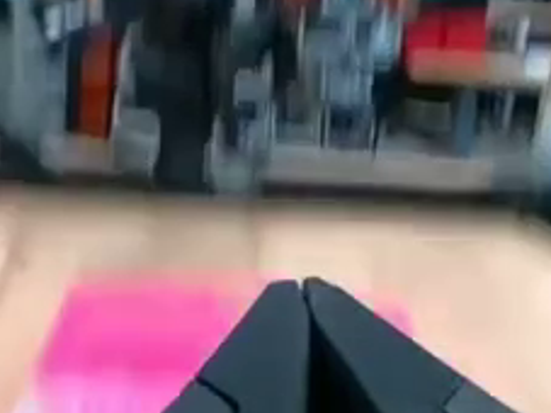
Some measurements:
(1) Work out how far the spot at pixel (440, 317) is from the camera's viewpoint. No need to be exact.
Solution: 60 centimetres
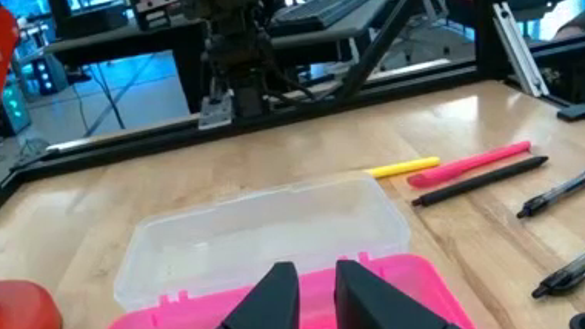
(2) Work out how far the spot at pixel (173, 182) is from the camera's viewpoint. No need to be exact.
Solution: 62 centimetres
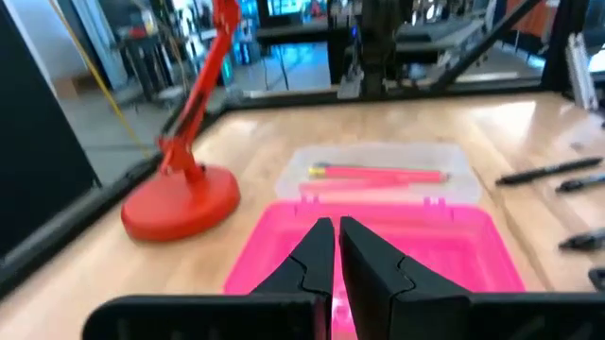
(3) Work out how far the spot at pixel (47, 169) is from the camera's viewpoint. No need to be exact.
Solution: 207 centimetres
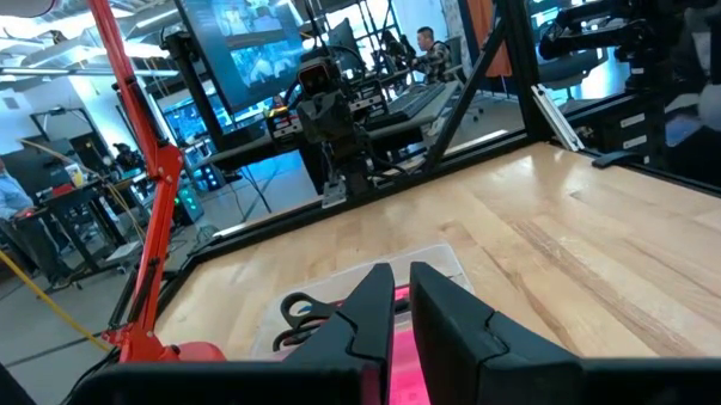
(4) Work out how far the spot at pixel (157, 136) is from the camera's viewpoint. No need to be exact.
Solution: 47 centimetres
